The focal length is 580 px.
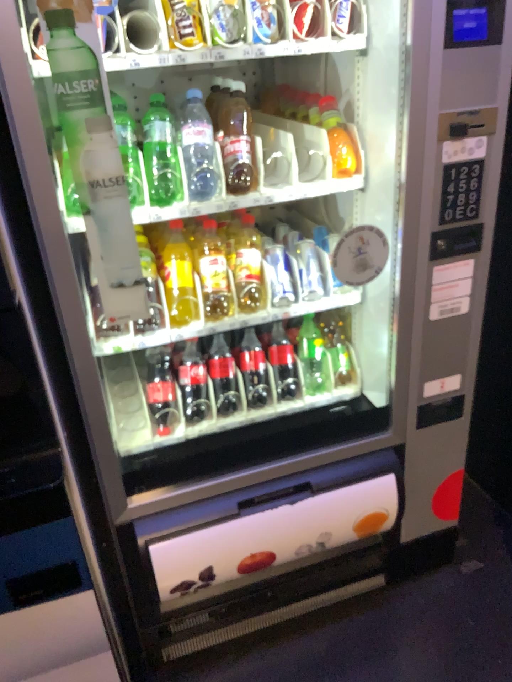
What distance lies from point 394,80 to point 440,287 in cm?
43

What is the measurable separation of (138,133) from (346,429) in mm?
847

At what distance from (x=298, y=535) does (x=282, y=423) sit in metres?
0.27

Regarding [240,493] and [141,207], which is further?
[240,493]

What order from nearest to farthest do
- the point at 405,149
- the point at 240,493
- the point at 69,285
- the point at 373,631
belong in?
the point at 69,285
the point at 405,149
the point at 240,493
the point at 373,631

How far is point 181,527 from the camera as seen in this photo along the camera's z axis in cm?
121

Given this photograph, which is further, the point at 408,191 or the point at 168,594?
the point at 168,594

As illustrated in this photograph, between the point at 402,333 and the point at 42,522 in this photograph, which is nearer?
the point at 42,522

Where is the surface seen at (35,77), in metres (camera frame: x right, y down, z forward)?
(-0.32, -0.37, 0.83)

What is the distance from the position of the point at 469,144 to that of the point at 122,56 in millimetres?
654

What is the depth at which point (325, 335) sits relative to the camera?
153 centimetres

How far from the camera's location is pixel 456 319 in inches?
50.6

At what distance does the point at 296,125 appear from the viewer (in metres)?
1.32

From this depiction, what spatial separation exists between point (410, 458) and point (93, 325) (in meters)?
0.81

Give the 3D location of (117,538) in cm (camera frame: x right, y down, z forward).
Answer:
(-31, 46, 128)

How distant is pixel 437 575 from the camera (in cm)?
164

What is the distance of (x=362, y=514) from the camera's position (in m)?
1.34

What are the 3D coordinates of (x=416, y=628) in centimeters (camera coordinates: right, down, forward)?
(42, 76, 149)

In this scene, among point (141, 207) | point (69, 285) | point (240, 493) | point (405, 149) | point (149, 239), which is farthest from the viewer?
point (149, 239)

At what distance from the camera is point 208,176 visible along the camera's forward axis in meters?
1.18

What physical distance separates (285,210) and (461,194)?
654mm

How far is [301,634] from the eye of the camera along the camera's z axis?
151 cm

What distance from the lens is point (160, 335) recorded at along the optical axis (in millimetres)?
1210
